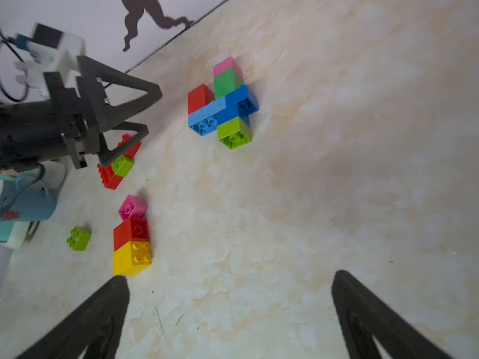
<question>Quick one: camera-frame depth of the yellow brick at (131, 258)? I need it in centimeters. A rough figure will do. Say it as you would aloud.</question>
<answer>Twenty-eight centimetres</answer>
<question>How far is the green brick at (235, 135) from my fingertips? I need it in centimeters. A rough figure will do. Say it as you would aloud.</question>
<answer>Nineteen centimetres</answer>
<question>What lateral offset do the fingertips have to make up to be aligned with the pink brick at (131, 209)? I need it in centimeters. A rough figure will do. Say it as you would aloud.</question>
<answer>Left by sixteen centimetres</answer>
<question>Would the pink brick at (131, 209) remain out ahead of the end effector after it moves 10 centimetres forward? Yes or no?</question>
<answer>Yes</answer>
